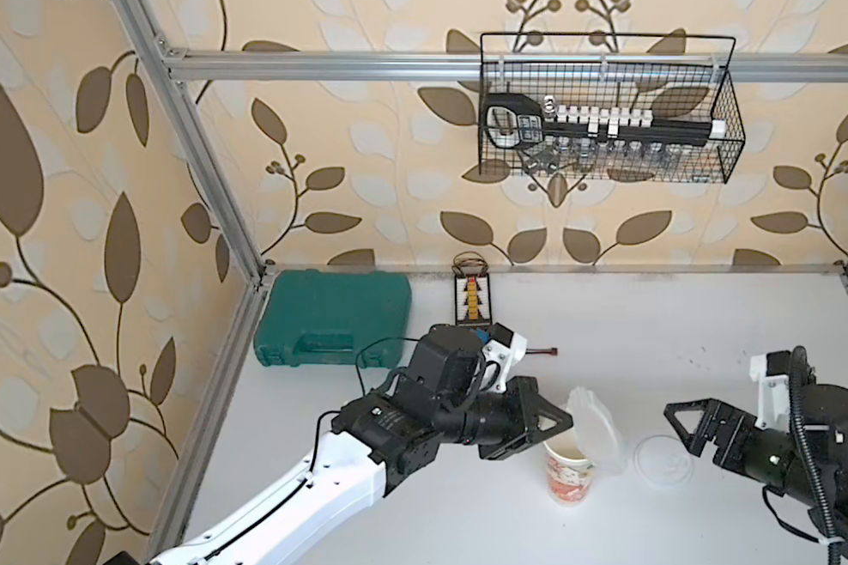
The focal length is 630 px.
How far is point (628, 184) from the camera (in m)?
1.14
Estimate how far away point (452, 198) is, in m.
1.14
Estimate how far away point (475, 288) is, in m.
1.19
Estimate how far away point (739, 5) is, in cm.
88.5
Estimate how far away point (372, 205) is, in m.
1.16
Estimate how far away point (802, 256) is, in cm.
124.9
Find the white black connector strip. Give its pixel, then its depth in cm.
(578, 118), 83.1 cm
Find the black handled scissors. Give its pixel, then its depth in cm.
(521, 105), 81.7 cm
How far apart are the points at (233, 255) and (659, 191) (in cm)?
81.7
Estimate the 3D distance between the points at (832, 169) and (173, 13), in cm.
107.2
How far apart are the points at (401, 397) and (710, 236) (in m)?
0.81
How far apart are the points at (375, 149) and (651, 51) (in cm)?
47.4
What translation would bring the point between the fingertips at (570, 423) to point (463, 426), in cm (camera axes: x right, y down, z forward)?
-11.9, -1.2, -10.4
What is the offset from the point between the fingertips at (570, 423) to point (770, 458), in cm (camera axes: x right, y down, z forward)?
20.1, 2.4, -9.1
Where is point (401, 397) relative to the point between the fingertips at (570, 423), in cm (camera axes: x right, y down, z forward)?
-17.7, -4.4, -13.3
